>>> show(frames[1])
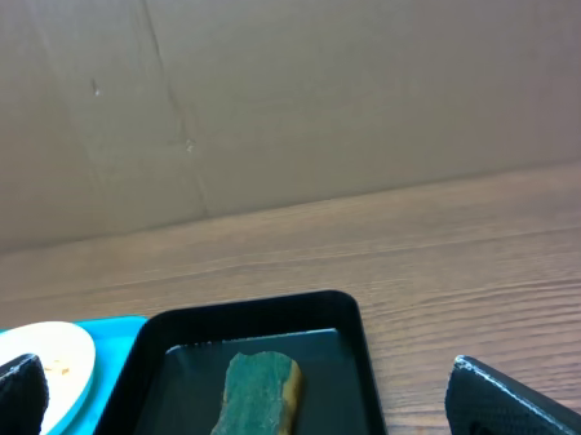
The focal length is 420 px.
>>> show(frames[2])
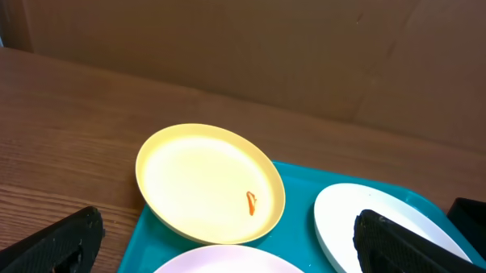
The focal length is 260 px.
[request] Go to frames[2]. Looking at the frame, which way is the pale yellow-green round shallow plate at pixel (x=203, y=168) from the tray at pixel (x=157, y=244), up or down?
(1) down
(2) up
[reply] (2)
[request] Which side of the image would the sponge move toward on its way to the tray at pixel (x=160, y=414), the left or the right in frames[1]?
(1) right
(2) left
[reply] (2)
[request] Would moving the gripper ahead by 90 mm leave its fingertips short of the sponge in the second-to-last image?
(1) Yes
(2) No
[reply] (1)
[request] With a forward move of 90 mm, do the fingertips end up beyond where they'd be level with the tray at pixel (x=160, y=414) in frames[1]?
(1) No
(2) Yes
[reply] (1)
